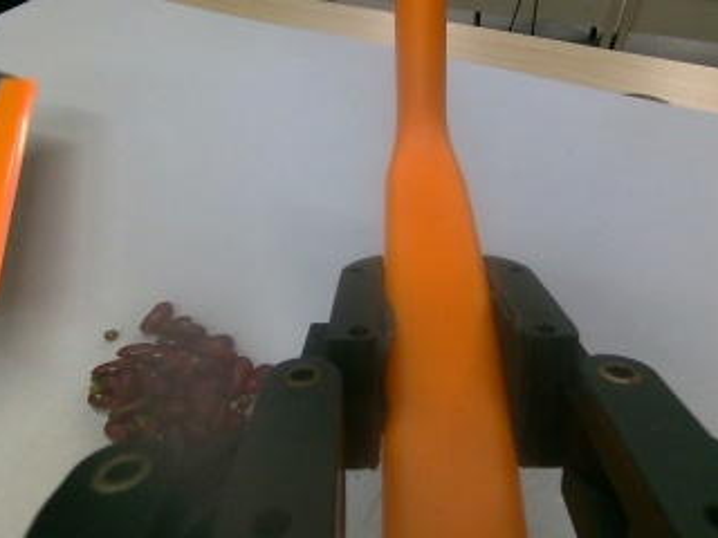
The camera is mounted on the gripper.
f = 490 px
**Question:** Could you check which is nearer to the camera, the spot at pixel column 440, row 478 or the spot at pixel column 57, row 256?
**Answer:** the spot at pixel column 440, row 478

**Question:** Could you check which is nearer to the camera, the spot at pixel column 117, row 115 or the spot at pixel column 461, row 492?
**Answer:** the spot at pixel column 461, row 492

**Question:** Could you check which is nearer to the camera, the spot at pixel column 645, row 350 or the spot at pixel column 108, row 323?
**Answer:** the spot at pixel column 645, row 350

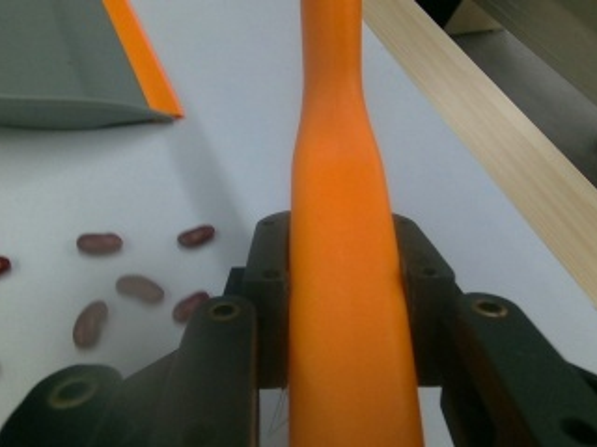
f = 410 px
**Question:** Could you check which is nearer to the camera, the spot at pixel column 193, row 135 or the spot at pixel column 138, row 239?
**Answer:** the spot at pixel column 138, row 239

**Question:** Could you check which is nearer to the camera, the spot at pixel column 176, row 149 or the spot at pixel column 68, row 248?
**Answer:** the spot at pixel column 68, row 248

**Question:** Could you check which is nearer to the camera, the spot at pixel column 418, row 162 or the spot at pixel column 334, row 325?
**Answer:** the spot at pixel column 334, row 325

